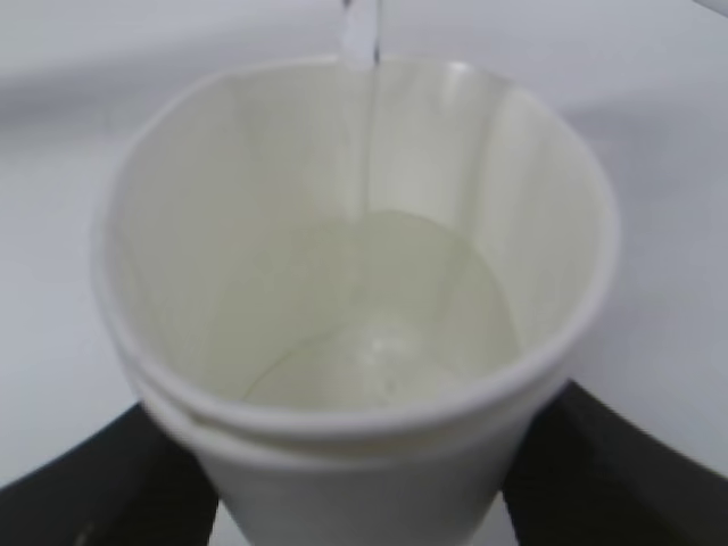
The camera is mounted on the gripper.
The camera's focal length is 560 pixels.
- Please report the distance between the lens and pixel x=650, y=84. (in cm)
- 37.1 cm.
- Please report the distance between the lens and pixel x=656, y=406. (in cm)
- 21.0 cm.
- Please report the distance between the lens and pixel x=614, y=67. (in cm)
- 38.8 cm.
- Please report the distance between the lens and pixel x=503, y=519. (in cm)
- 18.2 cm.
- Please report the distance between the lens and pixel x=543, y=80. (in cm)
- 38.3 cm.
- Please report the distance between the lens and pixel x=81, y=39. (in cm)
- 44.7 cm.
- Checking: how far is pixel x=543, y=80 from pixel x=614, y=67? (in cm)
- 5.2 cm.
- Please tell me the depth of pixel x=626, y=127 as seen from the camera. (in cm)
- 33.7 cm.
